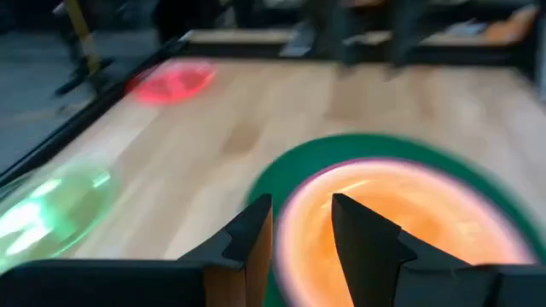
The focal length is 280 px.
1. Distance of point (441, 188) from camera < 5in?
Nope
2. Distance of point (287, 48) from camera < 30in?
Yep
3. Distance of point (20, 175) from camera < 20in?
Yep
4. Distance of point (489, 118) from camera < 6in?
Nope
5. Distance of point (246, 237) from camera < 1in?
Nope
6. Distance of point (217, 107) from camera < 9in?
Nope
